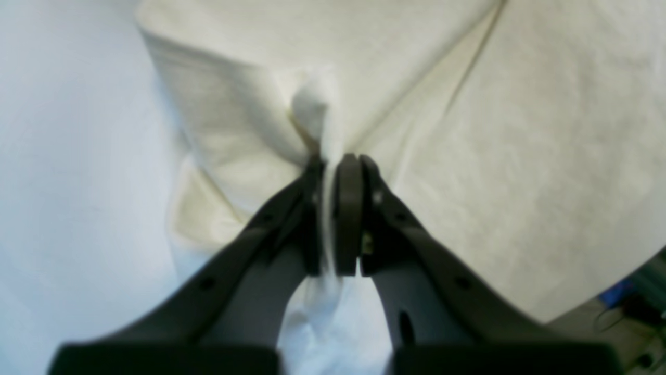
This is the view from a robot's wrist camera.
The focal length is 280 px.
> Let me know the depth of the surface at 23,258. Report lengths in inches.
5.4 in
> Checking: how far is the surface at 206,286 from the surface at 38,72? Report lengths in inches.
4.4 in
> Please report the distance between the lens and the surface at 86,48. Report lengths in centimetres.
10.2 cm
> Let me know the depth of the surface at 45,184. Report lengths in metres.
0.121 m
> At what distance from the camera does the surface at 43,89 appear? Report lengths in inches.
4.1 in
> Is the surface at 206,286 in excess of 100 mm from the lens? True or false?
false
